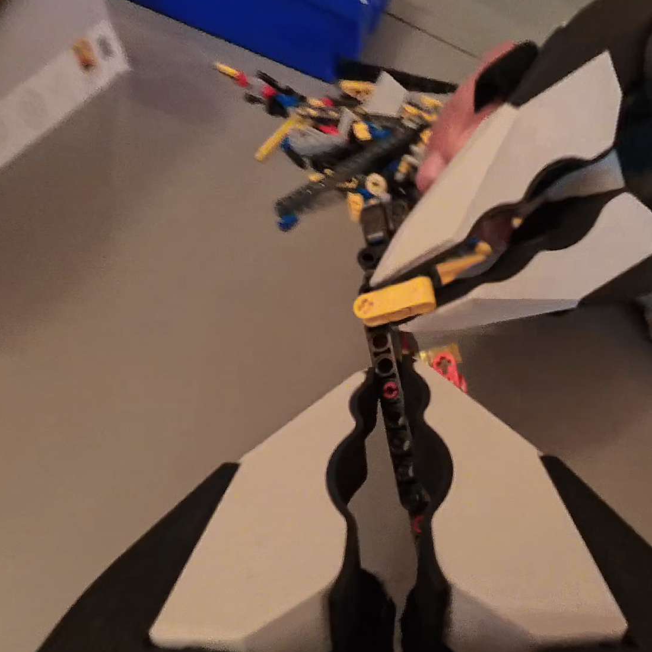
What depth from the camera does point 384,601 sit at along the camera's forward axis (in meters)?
0.188

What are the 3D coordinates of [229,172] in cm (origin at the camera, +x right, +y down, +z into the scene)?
(-6.0, -9.5, 35.6)

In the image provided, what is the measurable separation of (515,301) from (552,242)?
0.027 m

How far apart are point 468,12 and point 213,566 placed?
0.747m

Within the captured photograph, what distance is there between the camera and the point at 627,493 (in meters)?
0.243

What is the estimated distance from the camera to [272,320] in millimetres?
281

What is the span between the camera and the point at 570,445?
259 millimetres

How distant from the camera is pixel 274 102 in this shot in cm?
41.3

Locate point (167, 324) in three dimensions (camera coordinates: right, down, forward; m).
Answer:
(-0.080, 0.004, 0.267)

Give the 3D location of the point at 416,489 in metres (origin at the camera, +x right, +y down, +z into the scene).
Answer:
(0.026, 0.048, 0.129)

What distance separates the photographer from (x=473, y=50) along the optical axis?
0.587m

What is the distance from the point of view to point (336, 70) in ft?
1.473

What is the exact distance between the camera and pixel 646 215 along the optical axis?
16.2 cm

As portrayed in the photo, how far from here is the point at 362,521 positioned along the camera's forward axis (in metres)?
0.211
